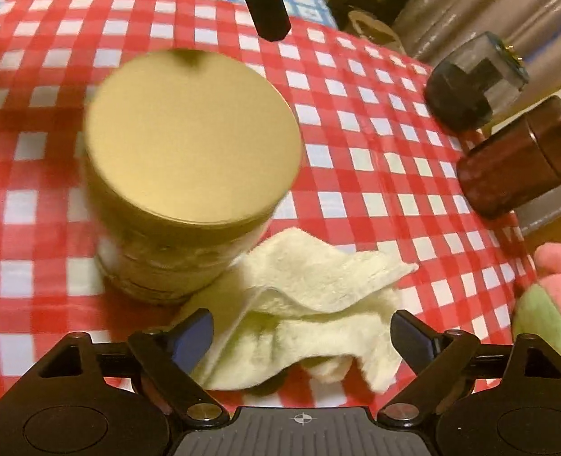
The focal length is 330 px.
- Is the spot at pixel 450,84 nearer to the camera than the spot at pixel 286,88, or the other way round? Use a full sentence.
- Comparing the spot at pixel 286,88 and the spot at pixel 450,84, the smaller distance from the camera belongs to the spot at pixel 286,88.
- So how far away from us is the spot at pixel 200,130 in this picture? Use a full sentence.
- Seen from the camera, the spot at pixel 200,130 lies at a depth of 10.5 cm.
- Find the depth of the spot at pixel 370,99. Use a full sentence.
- The range from the camera to the spot at pixel 370,99 is 39.7 cm.
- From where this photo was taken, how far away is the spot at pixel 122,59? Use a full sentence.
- The spot at pixel 122,59 lies at roughly 25.7 cm from the camera.
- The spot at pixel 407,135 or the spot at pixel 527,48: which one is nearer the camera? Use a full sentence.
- Between the spot at pixel 407,135 and the spot at pixel 527,48, the one closer to the camera is the spot at pixel 407,135.
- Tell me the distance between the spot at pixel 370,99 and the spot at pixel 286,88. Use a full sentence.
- The spot at pixel 370,99 and the spot at pixel 286,88 are 12.6 cm apart.
